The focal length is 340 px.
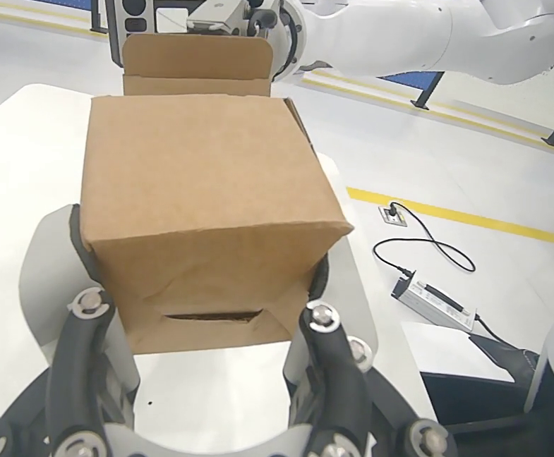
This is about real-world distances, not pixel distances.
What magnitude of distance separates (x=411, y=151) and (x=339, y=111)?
1.974 feet

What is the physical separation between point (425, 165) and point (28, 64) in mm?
2596

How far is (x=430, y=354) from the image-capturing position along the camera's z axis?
74.1 centimetres

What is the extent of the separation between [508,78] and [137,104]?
0.474 meters

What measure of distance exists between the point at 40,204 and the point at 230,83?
13.05 inches

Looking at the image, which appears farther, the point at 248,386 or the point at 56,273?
the point at 248,386

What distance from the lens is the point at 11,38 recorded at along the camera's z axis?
203.6 centimetres

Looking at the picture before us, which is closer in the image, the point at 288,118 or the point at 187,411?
the point at 288,118

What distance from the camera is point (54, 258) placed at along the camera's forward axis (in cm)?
8.7

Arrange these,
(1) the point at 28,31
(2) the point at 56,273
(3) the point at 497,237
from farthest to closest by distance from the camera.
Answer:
(1) the point at 28,31 → (3) the point at 497,237 → (2) the point at 56,273

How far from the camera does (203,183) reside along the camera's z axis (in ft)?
0.346

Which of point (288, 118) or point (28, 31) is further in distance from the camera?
point (28, 31)

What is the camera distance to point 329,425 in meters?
0.069

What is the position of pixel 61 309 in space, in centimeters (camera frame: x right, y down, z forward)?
(-5.9, 2.2, 8.3)

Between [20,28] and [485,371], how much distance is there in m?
3.296

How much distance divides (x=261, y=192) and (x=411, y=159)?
2470 millimetres

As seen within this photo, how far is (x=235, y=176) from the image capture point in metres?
0.110

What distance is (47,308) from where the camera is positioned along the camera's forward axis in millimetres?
82

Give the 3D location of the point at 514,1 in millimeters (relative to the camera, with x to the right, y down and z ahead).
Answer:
(251, -239, 385)

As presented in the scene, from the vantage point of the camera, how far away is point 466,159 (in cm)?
262.7

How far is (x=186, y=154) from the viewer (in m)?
0.112

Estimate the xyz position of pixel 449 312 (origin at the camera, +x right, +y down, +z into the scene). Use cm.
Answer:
(59.9, 29.6, 128.8)

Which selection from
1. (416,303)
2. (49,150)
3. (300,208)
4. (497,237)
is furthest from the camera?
(497,237)
